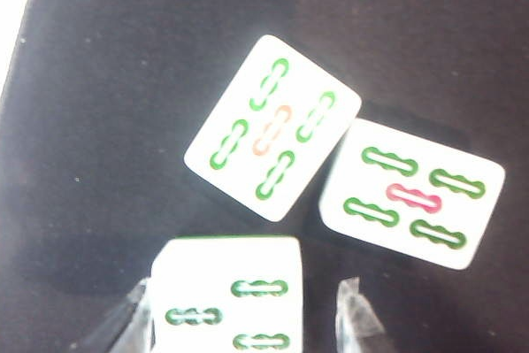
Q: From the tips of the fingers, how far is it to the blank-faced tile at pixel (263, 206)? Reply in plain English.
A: No blank-faced tile in view, so I can't say.
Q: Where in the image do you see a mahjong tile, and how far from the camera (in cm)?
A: (230, 300), 12 centimetres
